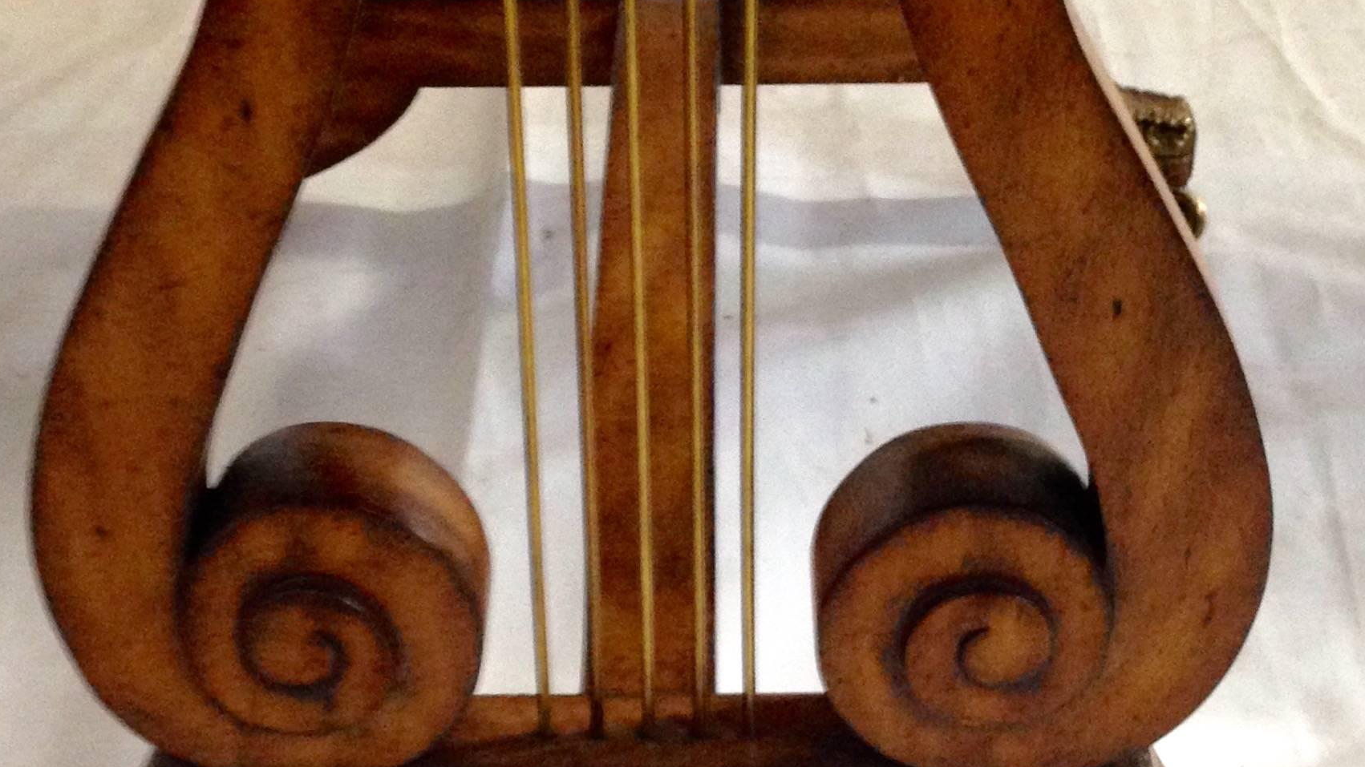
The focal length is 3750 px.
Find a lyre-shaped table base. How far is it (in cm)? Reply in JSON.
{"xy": [914, 544], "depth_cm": 134.0}
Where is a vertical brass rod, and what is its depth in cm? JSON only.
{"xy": [520, 265], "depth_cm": 133.8}
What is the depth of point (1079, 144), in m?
1.262
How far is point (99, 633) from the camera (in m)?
1.361
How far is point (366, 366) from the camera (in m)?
1.957
